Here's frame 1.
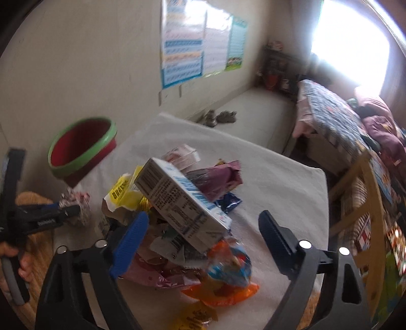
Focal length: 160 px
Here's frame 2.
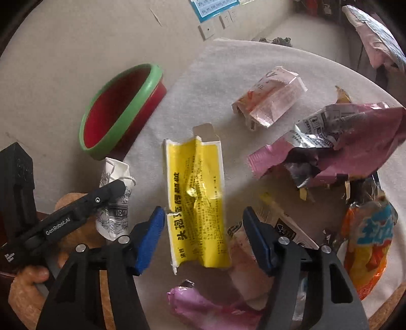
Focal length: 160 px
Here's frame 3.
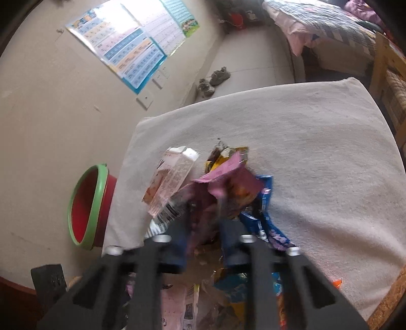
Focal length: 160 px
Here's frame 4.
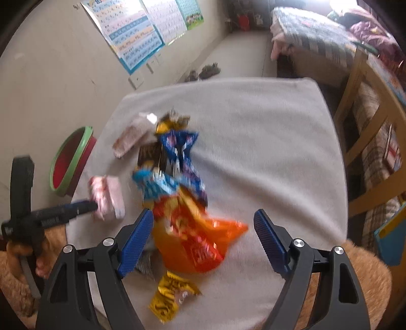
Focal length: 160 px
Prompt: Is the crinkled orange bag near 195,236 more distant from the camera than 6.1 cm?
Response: yes

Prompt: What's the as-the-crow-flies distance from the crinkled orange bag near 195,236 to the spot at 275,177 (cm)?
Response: 12.3 cm

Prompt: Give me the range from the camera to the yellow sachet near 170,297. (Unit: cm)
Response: 12.6 cm

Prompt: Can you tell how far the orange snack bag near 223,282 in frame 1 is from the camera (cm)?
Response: 11.1 cm

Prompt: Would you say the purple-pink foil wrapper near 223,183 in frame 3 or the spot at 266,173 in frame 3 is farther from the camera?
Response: the spot at 266,173 in frame 3

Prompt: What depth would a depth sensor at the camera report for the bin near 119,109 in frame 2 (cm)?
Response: 38.5 cm

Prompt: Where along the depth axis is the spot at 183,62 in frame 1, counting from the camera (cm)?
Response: 76.8 cm

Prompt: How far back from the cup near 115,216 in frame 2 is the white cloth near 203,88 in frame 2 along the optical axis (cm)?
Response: 6.5 cm

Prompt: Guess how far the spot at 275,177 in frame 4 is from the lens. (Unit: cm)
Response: 18.9 cm

